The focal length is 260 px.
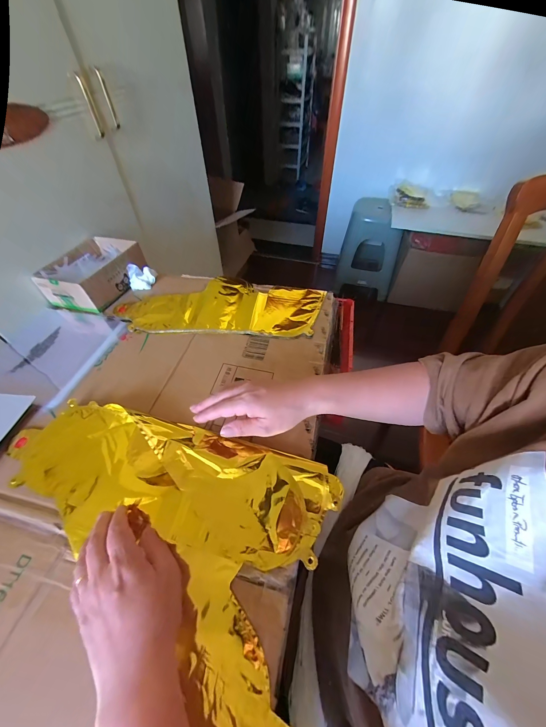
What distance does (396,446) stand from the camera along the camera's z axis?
62.3 centimetres

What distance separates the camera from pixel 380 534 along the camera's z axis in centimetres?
33.7

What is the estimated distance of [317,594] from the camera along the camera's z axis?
0.37m

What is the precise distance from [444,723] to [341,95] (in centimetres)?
147.6

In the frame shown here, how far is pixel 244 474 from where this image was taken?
1.072 feet

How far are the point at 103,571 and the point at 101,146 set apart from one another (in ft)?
2.76

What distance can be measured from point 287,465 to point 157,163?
133.9 centimetres

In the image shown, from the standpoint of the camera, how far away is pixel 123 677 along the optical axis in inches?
7.34

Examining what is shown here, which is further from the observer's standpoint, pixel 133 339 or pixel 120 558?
pixel 133 339

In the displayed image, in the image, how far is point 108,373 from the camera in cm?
44.6

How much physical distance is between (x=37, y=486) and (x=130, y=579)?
206 millimetres

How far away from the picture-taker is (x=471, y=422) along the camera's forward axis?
285 millimetres

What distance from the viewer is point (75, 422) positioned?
37.6cm

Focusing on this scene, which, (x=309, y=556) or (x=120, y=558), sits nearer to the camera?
(x=120, y=558)

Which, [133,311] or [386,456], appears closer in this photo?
[133,311]

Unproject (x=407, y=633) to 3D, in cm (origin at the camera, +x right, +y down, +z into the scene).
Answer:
(9.9, 20.0, 19.3)

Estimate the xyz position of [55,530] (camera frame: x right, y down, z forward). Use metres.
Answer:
(-0.249, 0.191, 0.298)

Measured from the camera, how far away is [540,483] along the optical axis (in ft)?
0.58

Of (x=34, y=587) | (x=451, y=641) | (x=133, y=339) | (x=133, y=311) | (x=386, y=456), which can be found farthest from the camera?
(x=386, y=456)

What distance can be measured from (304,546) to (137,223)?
0.92 metres

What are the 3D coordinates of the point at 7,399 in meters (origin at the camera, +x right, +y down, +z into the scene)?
(-0.410, 0.056, 0.403)

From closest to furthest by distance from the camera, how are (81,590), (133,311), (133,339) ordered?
(81,590) < (133,339) < (133,311)

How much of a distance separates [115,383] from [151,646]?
34.0 cm
